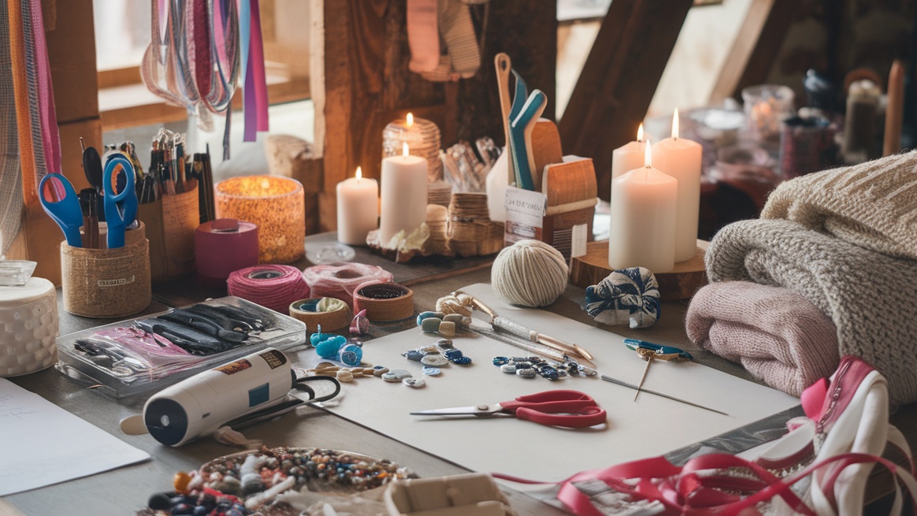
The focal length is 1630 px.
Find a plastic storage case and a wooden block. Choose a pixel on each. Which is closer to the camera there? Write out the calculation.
Plastic storage case: at (158, 365), depth ≈ 155.2 cm
Wooden block: at (666, 280), depth ≈ 182.3 cm
Depths: 155.2 < 182.3
Answer: plastic storage case
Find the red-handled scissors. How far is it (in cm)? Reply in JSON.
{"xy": [537, 410], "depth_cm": 150.3}
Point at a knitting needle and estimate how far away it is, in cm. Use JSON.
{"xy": [658, 393], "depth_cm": 155.6}
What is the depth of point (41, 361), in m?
1.594
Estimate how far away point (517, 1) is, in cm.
233.5
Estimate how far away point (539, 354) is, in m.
1.653
